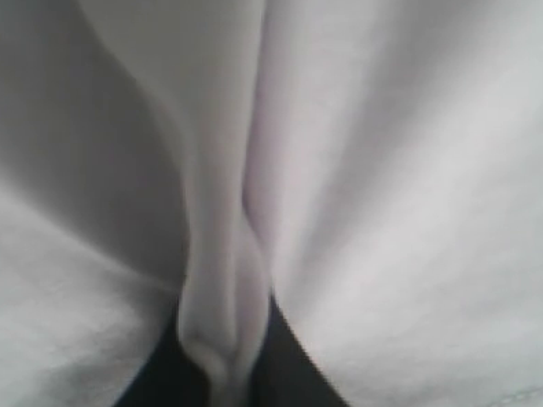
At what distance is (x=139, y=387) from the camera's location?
0.087 m

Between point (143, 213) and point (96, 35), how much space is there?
0.100 ft

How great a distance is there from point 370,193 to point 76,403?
0.066m

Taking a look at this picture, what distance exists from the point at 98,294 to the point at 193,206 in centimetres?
2.4

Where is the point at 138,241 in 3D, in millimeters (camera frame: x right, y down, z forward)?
(-23, 6, 115)

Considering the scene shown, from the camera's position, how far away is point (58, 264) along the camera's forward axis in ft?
0.378

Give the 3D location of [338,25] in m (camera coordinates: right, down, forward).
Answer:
(0.011, -0.028, 0.108)

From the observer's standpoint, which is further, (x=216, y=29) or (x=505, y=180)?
(x=505, y=180)

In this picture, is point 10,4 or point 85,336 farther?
point 85,336

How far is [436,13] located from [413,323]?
0.193 feet

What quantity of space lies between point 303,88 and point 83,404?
0.070 m

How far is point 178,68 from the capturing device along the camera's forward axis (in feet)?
0.342

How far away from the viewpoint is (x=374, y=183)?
119mm

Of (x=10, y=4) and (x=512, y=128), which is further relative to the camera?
(x=512, y=128)

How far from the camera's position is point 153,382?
0.088 m

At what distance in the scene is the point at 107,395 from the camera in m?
0.125

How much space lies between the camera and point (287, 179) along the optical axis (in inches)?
4.54

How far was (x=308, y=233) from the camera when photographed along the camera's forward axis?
0.396 ft

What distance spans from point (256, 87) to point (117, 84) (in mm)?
22

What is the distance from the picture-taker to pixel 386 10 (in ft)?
0.356

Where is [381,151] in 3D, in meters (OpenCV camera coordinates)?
(0.019, -0.009, 0.117)
